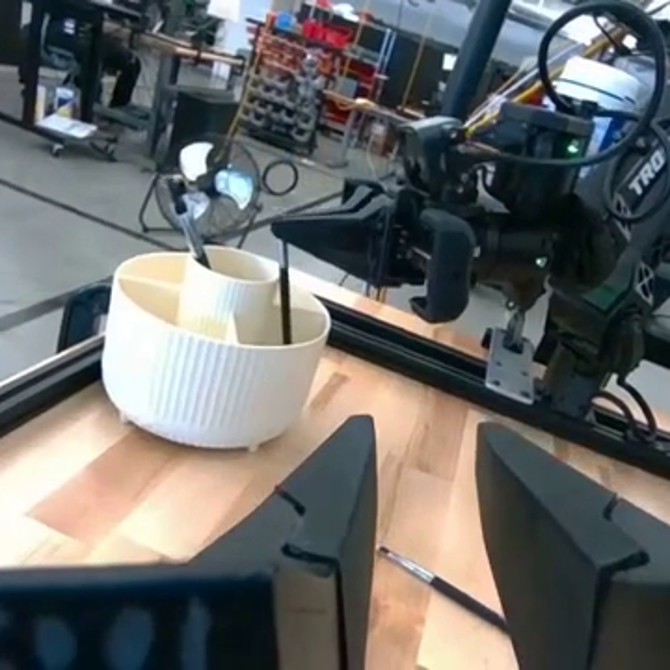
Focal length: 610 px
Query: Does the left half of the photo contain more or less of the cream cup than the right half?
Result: More.
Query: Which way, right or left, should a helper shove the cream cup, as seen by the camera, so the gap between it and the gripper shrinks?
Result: Right.
